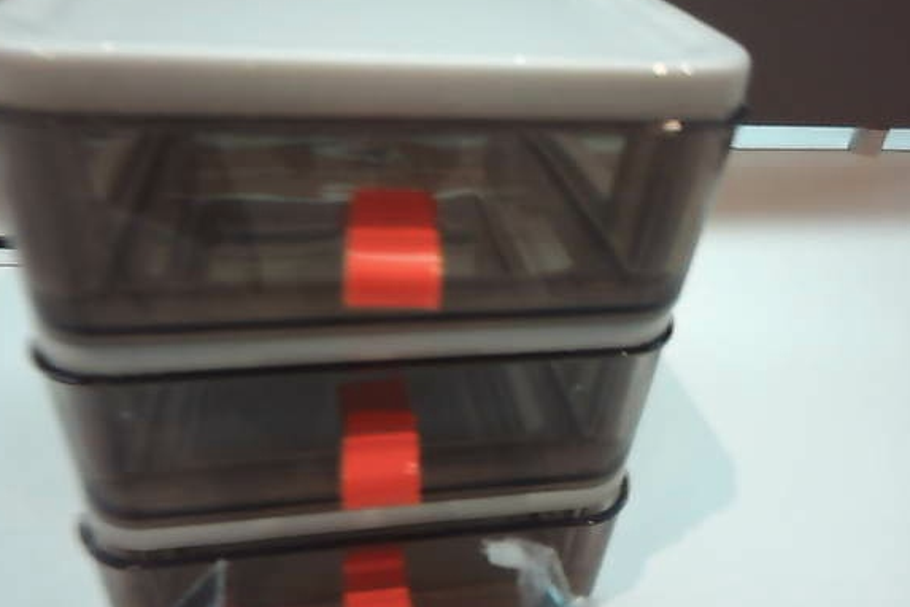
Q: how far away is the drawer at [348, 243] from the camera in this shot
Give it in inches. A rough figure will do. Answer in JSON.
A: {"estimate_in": 5}
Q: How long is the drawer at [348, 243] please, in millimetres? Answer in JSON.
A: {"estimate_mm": 124}
